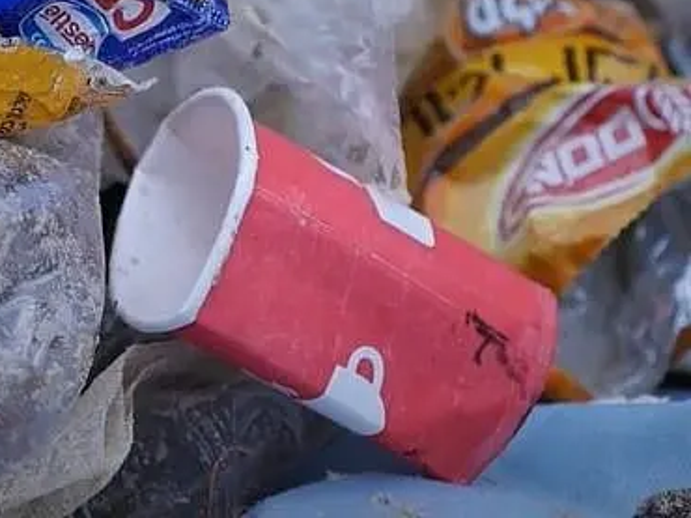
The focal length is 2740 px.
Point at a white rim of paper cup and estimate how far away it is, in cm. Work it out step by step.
Pixel: (183, 212)
Edge pixels: (139, 330), (228, 88)
Size in pixels = √((228 - 139)² + (330 - 88)²) = 258 px
Real size ≈ 5.4 cm
Depth = focal length × real size / size in pixels = 2740 × 5.4 / 258 = 57.3 cm
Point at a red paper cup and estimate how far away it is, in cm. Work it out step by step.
Pixel: (327, 290)
Edge pixels: (133, 178), (529, 406)
Size in pixels = √((529 - 133)² + (406 - 178)²) = 457 px
Real size ≈ 9.3 cm
Depth = focal length × real size / size in pixels = 2740 × 9.3 / 457 = 55.8 cm
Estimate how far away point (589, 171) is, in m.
0.656
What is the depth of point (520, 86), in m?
0.681
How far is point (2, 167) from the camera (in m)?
0.529
